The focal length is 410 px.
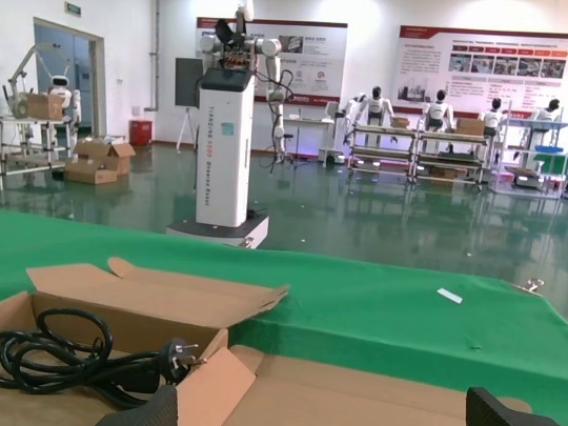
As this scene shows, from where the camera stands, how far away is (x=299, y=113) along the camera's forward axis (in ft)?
21.254

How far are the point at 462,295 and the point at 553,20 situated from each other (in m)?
6.586

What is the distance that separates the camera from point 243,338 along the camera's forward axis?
0.503m

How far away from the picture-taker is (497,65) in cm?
582.3

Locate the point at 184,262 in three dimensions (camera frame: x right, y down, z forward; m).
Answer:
(-0.180, 0.090, 0.749)

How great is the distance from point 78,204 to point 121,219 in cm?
62.8

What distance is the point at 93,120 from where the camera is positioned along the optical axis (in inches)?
247.18

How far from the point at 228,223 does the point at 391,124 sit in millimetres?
3997

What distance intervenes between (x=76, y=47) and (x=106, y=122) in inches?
42.84

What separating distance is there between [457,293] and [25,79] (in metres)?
5.924

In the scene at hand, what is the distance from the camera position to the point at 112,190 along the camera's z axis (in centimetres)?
446.8

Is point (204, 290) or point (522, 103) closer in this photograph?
point (204, 290)

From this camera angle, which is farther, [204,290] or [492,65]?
[492,65]

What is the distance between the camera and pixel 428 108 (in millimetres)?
5843

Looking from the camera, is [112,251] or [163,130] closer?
[112,251]

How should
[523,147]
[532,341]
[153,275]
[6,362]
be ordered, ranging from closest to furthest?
[6,362], [532,341], [153,275], [523,147]

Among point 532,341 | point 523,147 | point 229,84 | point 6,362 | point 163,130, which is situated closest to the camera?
point 6,362

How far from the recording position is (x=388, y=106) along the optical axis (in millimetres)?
5882

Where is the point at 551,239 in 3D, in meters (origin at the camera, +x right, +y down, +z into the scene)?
(2.455, 0.241, 3.703)

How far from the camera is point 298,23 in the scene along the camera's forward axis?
6.184m

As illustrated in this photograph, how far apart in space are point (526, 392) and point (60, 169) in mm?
5580

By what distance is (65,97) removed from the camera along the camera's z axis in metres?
5.005

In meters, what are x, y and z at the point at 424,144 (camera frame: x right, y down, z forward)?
(1.989, -0.966, 5.829)
